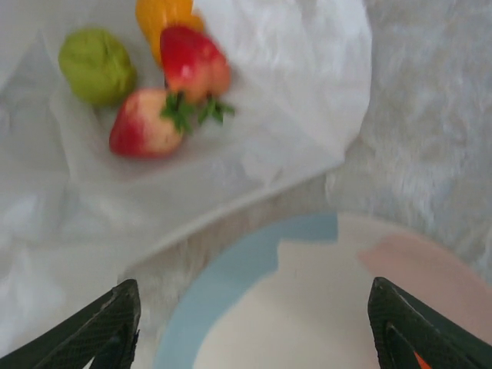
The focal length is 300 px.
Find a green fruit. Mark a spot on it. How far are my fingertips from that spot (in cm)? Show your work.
Where the fingertips would meet: pixel (255, 294), depth ~ 9.5 cm
Green fruit: pixel (95, 65), depth ~ 26.1 cm
Ahead = object depth - fingertip depth = 26.1 - 9.5 = 16.6 cm
Right of the fingertips ~ -13.6 cm
Down from the fingertips ~ -13.9 cm
Straight-line distance = sqrt(ahead**2 + right**2 + down**2) = sqrt(16.6**2 + (-13.6)**2 + (-13.9)**2) = 25.6 cm
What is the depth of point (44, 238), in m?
0.253
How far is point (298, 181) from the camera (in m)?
0.255
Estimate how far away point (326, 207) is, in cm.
24.4
